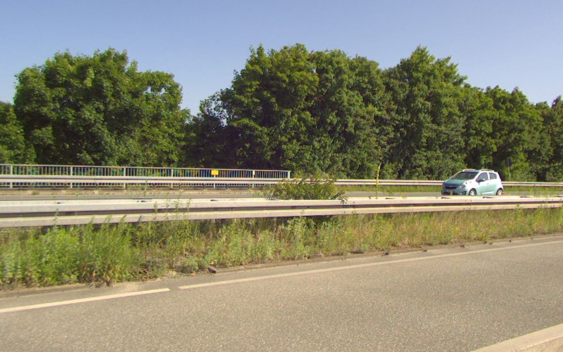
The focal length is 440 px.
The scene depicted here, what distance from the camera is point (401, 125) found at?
115 ft

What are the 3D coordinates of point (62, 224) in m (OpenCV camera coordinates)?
(-3.17, 0.67, 6.15)

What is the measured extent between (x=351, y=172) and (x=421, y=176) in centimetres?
672

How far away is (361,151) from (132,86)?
17.1 m

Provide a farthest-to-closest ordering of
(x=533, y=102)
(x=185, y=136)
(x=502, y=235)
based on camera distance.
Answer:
(x=533, y=102) → (x=185, y=136) → (x=502, y=235)

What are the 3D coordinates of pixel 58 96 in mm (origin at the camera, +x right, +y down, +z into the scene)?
(-11173, -3842, 21233)

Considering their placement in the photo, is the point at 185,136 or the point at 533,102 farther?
the point at 533,102

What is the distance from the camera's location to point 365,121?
102 feet

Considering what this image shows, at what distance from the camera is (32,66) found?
21.6 metres

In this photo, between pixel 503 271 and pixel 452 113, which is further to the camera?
pixel 452 113

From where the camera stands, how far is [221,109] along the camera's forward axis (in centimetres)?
3309

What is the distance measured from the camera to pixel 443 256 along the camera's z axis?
8239mm

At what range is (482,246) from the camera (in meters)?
9.51

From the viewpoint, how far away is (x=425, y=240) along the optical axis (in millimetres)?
9201

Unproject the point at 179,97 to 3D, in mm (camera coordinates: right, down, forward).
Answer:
(-6355, -4721, 26761)

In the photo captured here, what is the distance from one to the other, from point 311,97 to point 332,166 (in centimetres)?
502

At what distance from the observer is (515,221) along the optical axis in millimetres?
11403

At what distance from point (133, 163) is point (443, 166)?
2488 cm

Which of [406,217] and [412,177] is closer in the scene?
[406,217]

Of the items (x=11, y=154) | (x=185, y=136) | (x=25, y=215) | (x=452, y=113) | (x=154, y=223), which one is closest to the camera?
(x=25, y=215)

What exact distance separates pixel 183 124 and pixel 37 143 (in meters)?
9.54

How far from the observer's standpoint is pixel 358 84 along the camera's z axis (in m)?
33.2

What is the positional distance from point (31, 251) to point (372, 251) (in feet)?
18.4
